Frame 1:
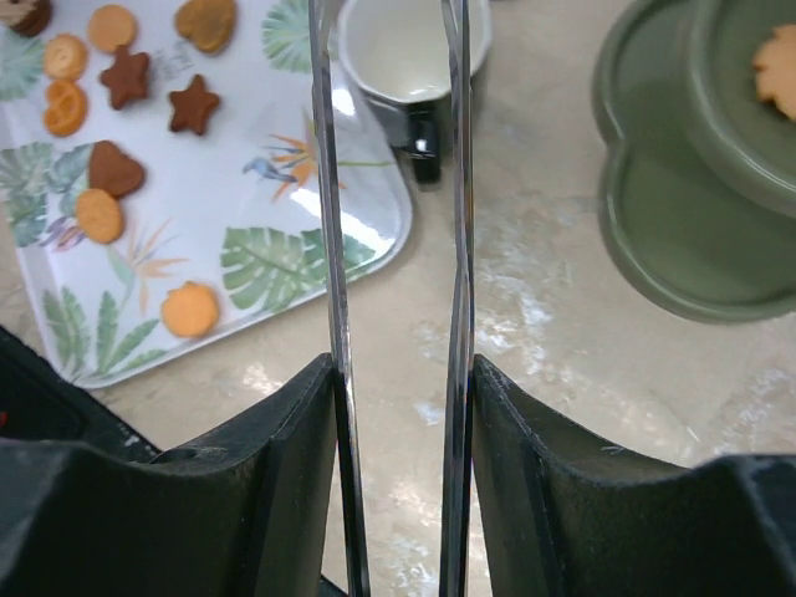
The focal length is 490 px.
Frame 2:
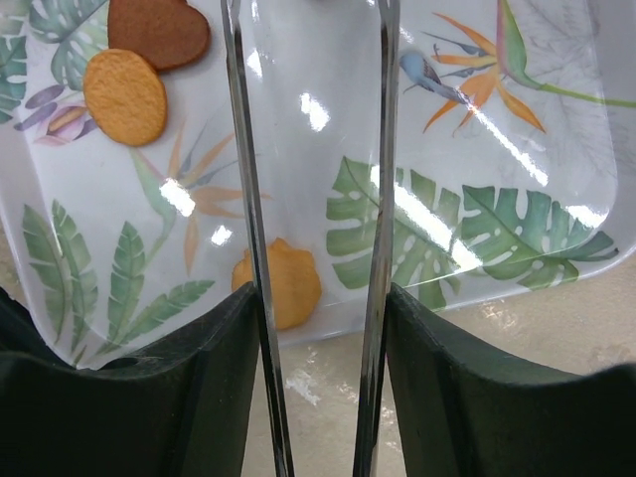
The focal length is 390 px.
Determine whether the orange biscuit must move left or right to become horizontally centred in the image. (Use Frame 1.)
right

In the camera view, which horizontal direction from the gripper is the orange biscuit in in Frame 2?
left

